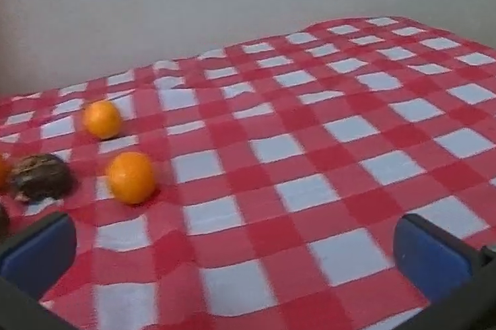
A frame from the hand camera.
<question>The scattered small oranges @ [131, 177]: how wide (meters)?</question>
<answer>0.032 m</answer>
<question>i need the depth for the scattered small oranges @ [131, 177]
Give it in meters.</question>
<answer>0.286 m</answer>
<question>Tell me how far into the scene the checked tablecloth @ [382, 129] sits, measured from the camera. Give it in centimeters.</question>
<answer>33.5 cm</answer>
